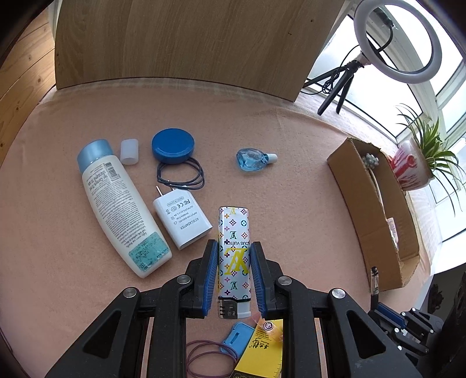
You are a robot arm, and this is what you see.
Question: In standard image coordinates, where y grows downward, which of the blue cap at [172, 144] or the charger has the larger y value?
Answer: the charger

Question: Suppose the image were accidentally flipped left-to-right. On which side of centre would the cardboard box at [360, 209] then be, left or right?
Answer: left

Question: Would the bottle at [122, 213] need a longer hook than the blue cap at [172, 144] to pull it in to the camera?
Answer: no

